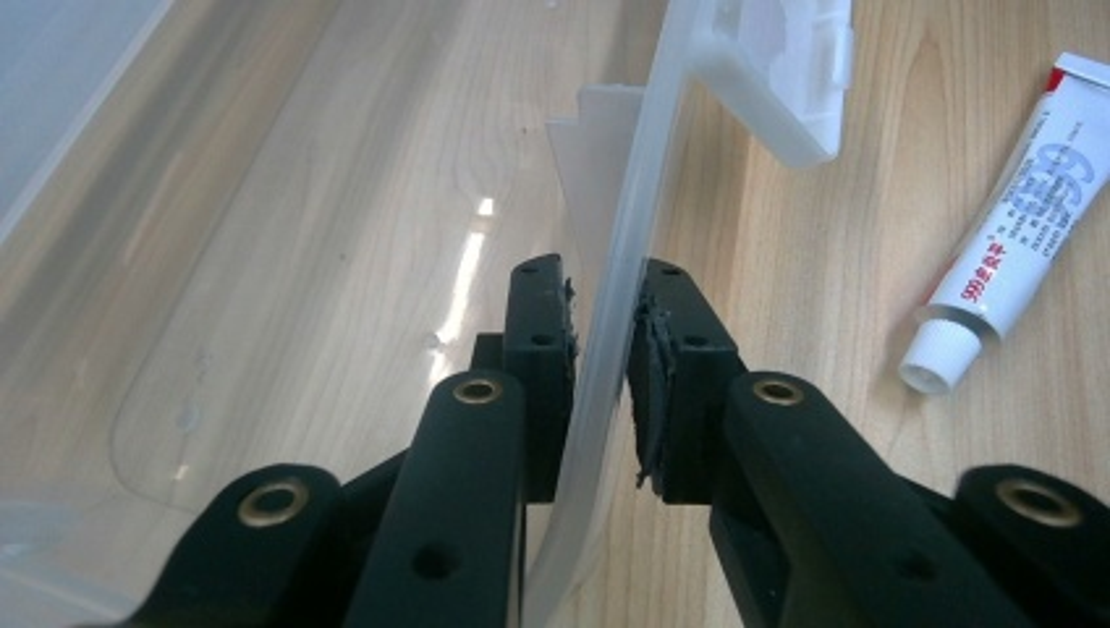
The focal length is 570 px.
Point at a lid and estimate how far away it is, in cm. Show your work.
Location: (946, 346)
Edge pixels: (924, 390), (957, 324)
Apparent size = √((957 − 924)² + (390 − 324)²) = 74 px
Actual size ≈ 2.0 cm
Depth = focal length × actual size ÷ apparent size = 570 × 2.0 ÷ 74 = 15.4 cm
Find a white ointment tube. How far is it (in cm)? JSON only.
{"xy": [1058, 168], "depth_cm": 16.5}
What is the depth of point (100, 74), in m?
0.281
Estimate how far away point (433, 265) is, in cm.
20.5
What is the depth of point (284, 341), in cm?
20.2
